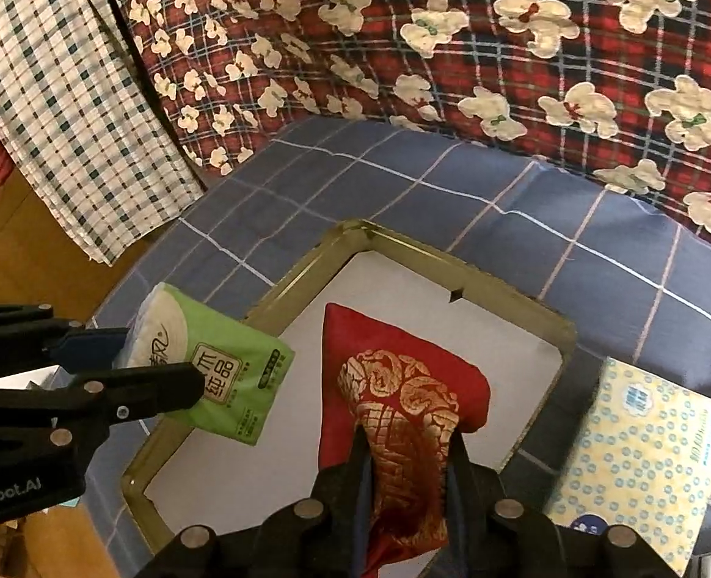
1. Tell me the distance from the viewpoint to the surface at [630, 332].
It's 0.229 m away.
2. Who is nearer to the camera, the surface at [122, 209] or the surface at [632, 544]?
The nearer one is the surface at [632, 544].
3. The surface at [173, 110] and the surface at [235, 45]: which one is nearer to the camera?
The surface at [235, 45], by the look of it.
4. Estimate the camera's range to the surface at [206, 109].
I'd say 0.736 m.
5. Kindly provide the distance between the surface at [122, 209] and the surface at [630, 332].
1.102 m
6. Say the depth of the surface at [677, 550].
Estimated at 0.098 m.
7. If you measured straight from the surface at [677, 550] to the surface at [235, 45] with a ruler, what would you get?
Estimated: 0.827 m.
